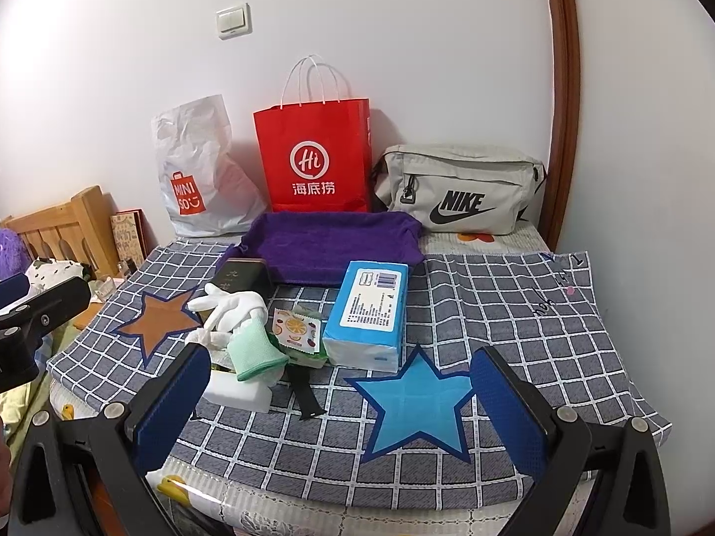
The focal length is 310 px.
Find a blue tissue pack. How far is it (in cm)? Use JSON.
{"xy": [363, 332], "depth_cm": 34.8}
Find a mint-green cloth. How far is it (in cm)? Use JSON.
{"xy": [250, 349], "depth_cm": 31.0}
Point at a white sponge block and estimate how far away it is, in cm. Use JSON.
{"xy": [250, 394], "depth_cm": 29.1}
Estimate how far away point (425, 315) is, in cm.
43.7
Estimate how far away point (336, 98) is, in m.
0.649
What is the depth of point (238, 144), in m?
0.739
